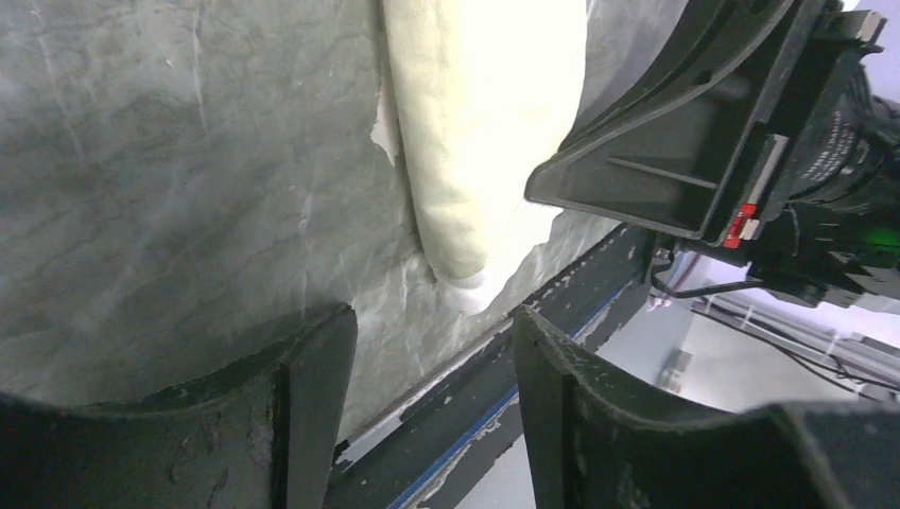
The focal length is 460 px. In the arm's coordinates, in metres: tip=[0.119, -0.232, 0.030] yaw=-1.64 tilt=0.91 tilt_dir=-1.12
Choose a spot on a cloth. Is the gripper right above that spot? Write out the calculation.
Cloth: at (485, 53)
Where the gripper would land: (385, 287)
Offset right in the picture ≈ 0.019 m
Offset up in the picture ≈ 0.075 m
Picture right, in the arm's axes = (cos(yaw), sin(yaw)) = (cos(-1.64), sin(-1.64)) = (-0.069, -0.998)
Picture up, in the arm's axes = (-sin(yaw), cos(yaw)) = (0.998, -0.069)
Move = offset right × picture right + offset up × picture up = 0.019 × (-0.069, -0.998) + 0.075 × (0.998, -0.069) = (0.074, -0.024) m
New position = tip + move = (0.119, -0.232) + (0.074, -0.024) = (0.193, -0.256) m
Length of the move = √(0.074² + (-0.024)²) = 0.078 m
Lined up (within 0.02 m)? 0.078 ≥ 0.02, so no
